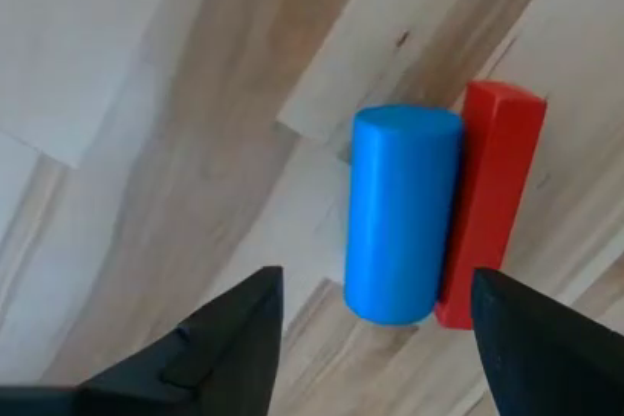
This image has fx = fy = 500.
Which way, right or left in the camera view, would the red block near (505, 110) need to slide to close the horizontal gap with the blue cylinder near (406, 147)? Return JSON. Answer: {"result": "left"}
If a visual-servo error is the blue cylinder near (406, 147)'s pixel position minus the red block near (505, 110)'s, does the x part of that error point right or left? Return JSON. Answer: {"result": "left"}
